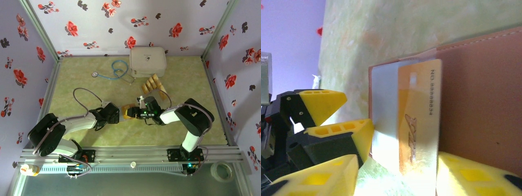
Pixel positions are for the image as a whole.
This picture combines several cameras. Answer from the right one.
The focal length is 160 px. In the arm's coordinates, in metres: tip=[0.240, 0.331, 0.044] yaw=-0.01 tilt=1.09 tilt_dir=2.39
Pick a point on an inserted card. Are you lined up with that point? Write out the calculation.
Inserted card: pixel (420, 115)
Where the gripper would land if it went straight down: (415, 157)
Offset right in the picture: about 0.011 m
Offset up in the picture: about 0.026 m
Picture right, in the arm's axes = (cos(yaw), sin(yaw)) = (cos(-0.01), sin(-0.01)) = (1.000, -0.010)
Picture up, in the arm's axes = (-sin(yaw), cos(yaw)) = (0.010, 1.000)
Move = offset right * picture right + offset up * picture up = 0.011 * (1.000, -0.010) + 0.026 * (0.010, 1.000) = (0.011, 0.026) m
Goal = tip + move = (0.240, 0.331) + (0.011, 0.026) = (0.251, 0.357) m
Distance to move = sqrt(0.011^2 + 0.026^2) = 0.028 m
Lined up (within 0.02 m)? 0.028 >= 0.02, so no
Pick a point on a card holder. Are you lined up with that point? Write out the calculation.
Card holder: pixel (481, 94)
Where the gripper would land if it went straight down: (415, 157)
Offset right in the picture: about 0.039 m
Offset up in the picture: about 0.035 m
Picture right, in the arm's axes = (cos(yaw), sin(yaw)) = (cos(-0.01), sin(-0.01)) = (1.000, -0.010)
Picture up, in the arm's axes = (-sin(yaw), cos(yaw)) = (0.010, 1.000)
Move = offset right * picture right + offset up * picture up = 0.039 * (1.000, -0.010) + 0.035 * (0.010, 1.000) = (0.039, 0.035) m
Goal = tip + move = (0.240, 0.331) + (0.039, 0.035) = (0.279, 0.366) m
Distance to move = sqrt(0.039^2 + 0.035^2) = 0.052 m
Lined up (within 0.02 m)? 0.052 >= 0.02, so no
